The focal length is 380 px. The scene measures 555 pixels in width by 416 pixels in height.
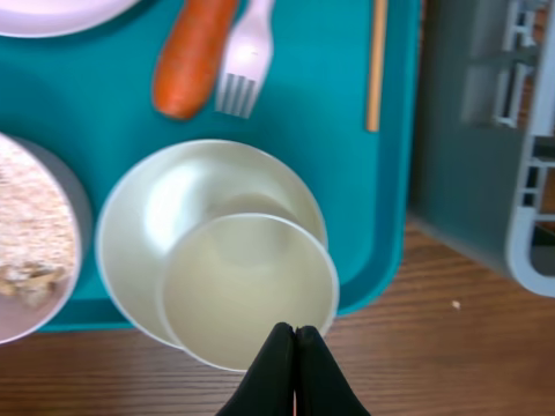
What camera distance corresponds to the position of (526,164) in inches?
5.72

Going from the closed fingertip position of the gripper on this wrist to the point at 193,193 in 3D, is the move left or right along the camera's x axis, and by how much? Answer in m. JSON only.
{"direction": "left", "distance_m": 0.054}

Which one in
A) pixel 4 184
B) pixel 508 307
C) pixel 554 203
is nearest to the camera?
pixel 4 184

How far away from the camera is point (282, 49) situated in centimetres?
22.2

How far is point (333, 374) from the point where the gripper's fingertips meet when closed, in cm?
3.0

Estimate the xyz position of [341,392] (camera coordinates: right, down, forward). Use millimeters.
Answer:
(10, 30, 60)

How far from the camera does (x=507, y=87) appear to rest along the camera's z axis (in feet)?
0.550

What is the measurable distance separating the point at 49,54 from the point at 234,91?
4.18 inches

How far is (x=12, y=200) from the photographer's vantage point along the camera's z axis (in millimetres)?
214

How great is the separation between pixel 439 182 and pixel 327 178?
0.068 metres

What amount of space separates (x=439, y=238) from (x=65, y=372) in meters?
0.270

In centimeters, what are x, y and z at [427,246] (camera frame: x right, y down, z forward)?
(10.5, 2.7, 25.7)

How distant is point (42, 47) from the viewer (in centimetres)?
21.7

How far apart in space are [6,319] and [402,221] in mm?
238

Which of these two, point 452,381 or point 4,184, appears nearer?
point 4,184

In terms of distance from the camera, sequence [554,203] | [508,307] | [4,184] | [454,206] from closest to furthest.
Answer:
1. [454,206]
2. [4,184]
3. [554,203]
4. [508,307]

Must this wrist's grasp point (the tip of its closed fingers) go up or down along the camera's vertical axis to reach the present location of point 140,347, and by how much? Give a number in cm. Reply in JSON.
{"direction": "down", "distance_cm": 6.4}

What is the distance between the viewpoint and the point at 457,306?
0.269 metres

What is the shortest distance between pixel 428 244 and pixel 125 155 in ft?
0.679

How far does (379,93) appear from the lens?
0.227 metres

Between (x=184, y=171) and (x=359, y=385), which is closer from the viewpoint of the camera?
(x=184, y=171)

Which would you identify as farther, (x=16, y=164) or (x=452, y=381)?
(x=452, y=381)

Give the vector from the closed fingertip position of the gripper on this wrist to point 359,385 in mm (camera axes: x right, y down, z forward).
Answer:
(58, 101, 185)

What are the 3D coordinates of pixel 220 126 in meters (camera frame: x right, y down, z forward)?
(-0.034, -0.049, 0.230)

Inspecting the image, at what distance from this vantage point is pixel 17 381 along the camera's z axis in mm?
268

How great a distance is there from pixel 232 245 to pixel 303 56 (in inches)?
4.72

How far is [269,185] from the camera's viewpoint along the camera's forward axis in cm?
21.8
